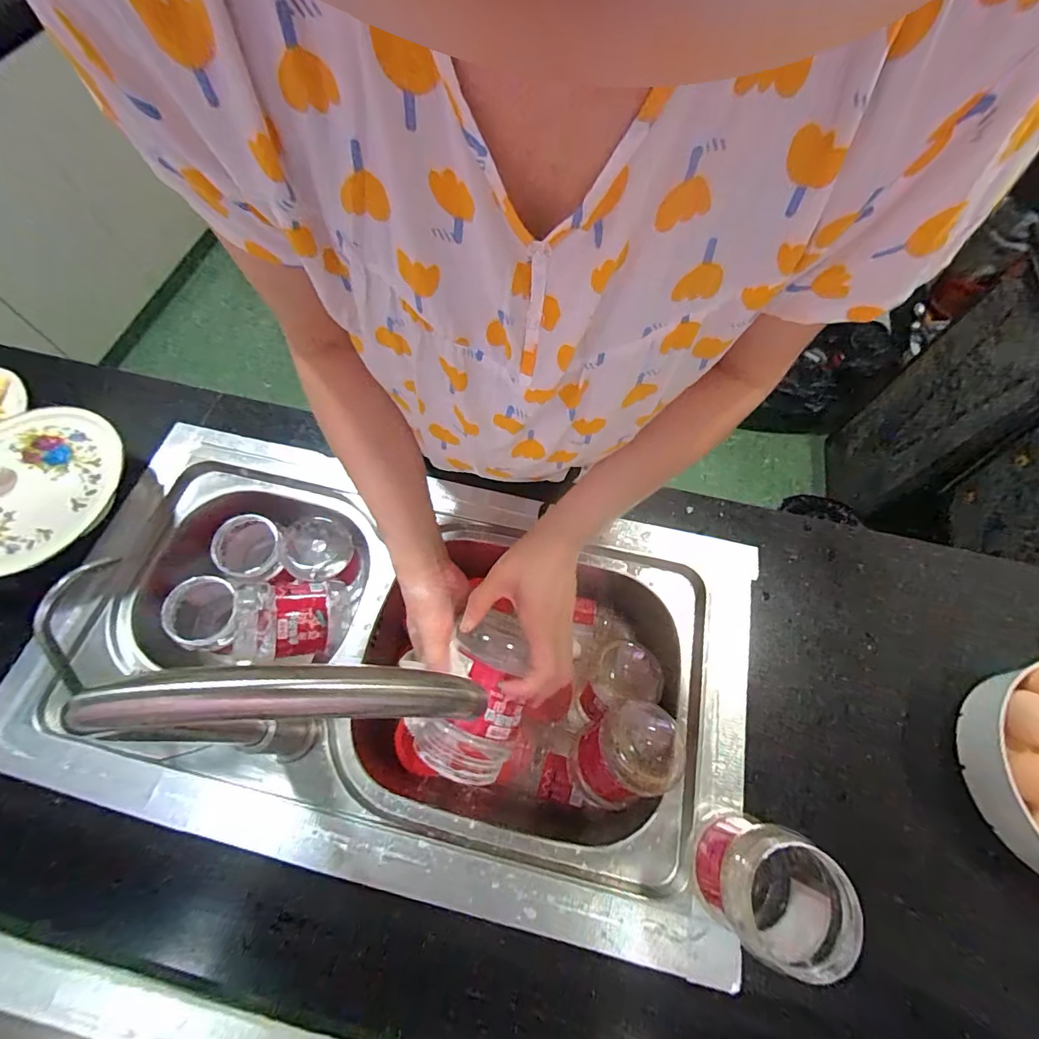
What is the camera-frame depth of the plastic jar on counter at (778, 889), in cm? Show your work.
Edges: (695, 840), (861, 954)
Real size across the view ~ 17.2 cm
Size in pixels = sqrt((861 - 695)**2 + (954 - 840)**2) = 201 px
Focal length ~ 470 px
Depth = focal length * real size / size in pixels = 470 * 17.2 / 201 = 40.2 cm
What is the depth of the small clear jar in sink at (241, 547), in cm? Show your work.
Edges: (209, 548), (280, 548)
Real size across the view ~ 9.9 cm
Size in pixels = 280 - 209 = 71 px
Depth = focal length * real size / size in pixels = 470 * 9.9 / 71 = 65.5 cm
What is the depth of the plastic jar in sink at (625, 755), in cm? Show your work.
Edges: (569, 756), (679, 755)
Real size across the view ~ 12.5 cm
Size in pixels = sqrt((679 - 569)**2 + (756 - 755)**2) = 110 px
Depth = focal length * real size / size in pixels = 470 * 12.5 / 110 = 53.4 cm
